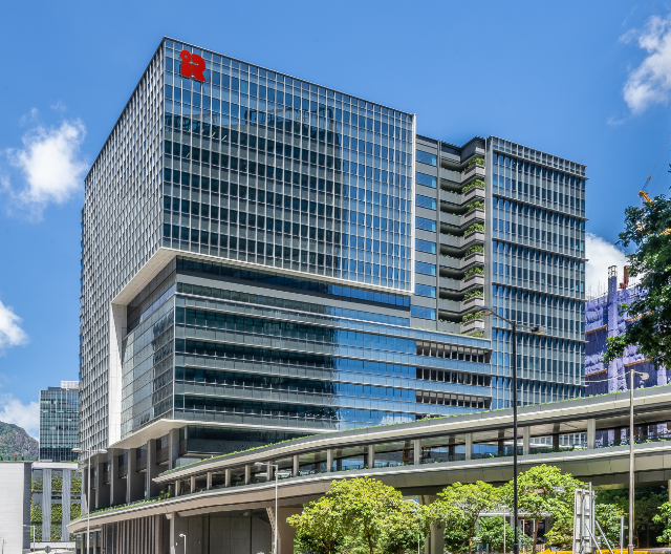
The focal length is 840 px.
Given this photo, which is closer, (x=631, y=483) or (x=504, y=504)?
(x=631, y=483)

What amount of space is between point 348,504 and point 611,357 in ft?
138

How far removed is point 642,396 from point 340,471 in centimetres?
3038

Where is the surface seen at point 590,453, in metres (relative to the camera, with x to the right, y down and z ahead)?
(18.00, 12.46, 59.56)

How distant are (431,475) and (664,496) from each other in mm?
21152

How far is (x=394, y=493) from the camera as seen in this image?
218 ft

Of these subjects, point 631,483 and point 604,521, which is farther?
point 604,521

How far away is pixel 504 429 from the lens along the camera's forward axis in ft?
221

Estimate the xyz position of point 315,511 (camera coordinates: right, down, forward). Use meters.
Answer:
(-1.63, 18.65, 67.25)

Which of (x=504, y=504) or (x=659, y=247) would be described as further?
(x=504, y=504)

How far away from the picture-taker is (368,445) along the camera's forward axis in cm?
7875

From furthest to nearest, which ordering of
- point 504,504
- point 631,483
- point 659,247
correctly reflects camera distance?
1. point 504,504
2. point 631,483
3. point 659,247

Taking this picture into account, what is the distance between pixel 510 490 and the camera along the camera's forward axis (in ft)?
194

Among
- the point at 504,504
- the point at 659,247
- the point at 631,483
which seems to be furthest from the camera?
the point at 504,504

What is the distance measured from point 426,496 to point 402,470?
4.69 meters

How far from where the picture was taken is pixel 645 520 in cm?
7269

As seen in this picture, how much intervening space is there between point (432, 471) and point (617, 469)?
17102 mm

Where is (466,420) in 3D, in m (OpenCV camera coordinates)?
(10.51, 11.52, 68.00)

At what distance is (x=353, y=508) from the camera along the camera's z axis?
6494 cm

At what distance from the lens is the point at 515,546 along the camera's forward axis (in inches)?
1517

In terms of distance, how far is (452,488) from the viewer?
64375 millimetres

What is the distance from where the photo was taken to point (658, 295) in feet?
75.8

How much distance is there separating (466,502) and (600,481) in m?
9.73
